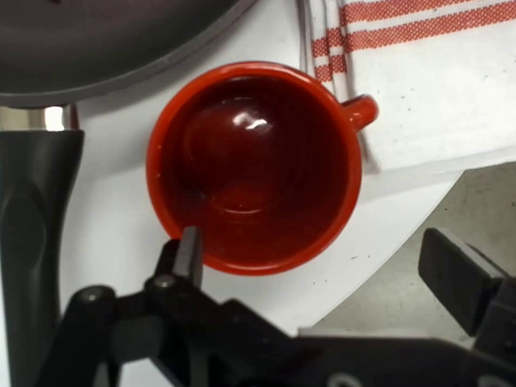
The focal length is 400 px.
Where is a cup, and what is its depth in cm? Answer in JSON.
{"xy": [252, 169], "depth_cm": 24.1}
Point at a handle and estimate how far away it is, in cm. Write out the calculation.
Pixel: (361, 110)
Endpoints: (355, 97), (368, 123)
Size in the image = √((368 - 355)² + (123 - 97)²) = 29 px
Real size ≈ 1.4 cm
Distance from the camera = focal length · real size / size in the image = 400 · 1.4 / 29 = 19.3 cm
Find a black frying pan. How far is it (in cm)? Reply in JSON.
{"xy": [35, 55], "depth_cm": 22.3}
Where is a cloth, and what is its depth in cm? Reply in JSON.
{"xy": [465, 64], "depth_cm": 22.5}
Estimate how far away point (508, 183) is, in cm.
102.6
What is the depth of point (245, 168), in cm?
24.1
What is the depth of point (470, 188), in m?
1.028
